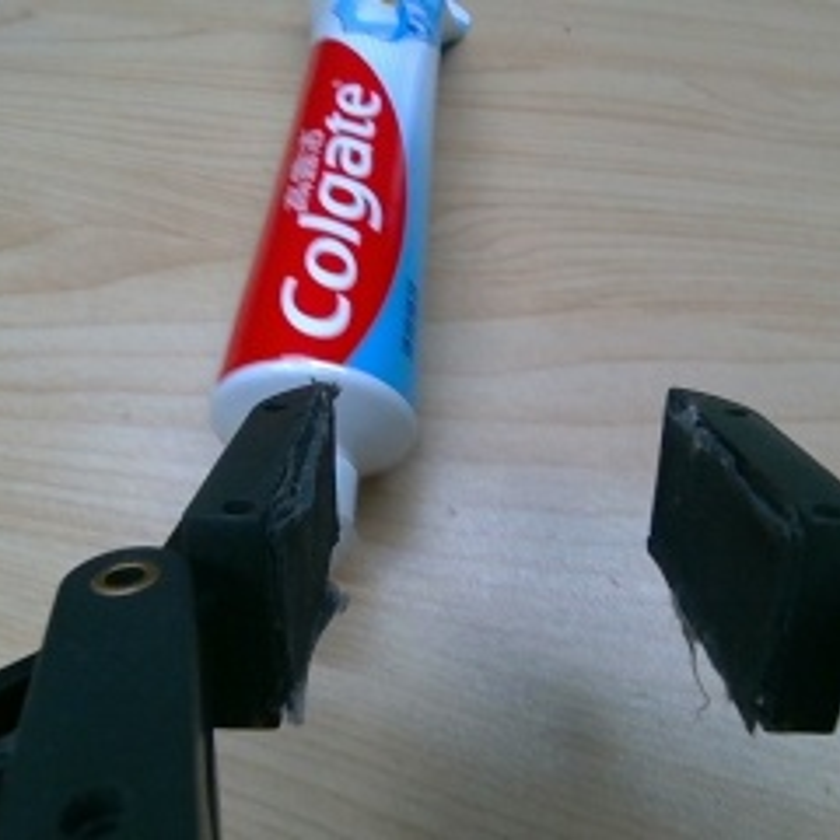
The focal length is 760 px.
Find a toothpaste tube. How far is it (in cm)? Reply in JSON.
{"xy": [330, 302], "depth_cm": 13.1}
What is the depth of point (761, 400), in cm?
16.6
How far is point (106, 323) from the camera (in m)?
0.181
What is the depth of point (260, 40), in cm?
24.9
